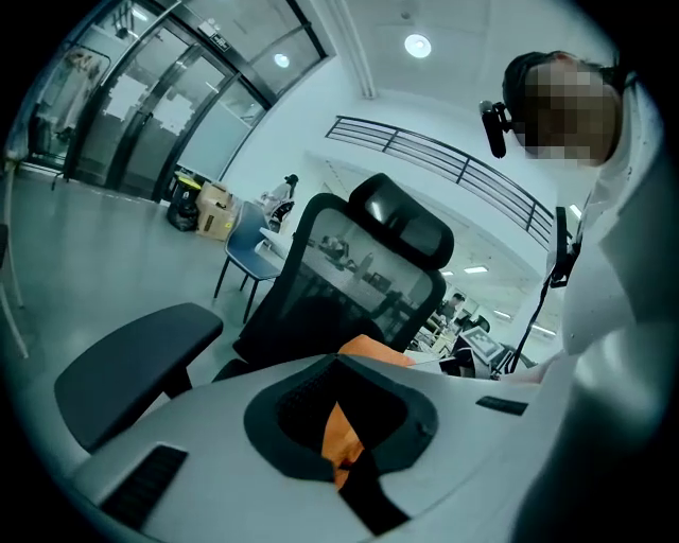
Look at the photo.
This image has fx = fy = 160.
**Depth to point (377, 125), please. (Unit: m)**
2.77 metres

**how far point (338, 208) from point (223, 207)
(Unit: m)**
2.51 metres

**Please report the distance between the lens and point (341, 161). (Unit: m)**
2.92 metres

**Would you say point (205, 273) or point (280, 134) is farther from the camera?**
Point (280, 134)

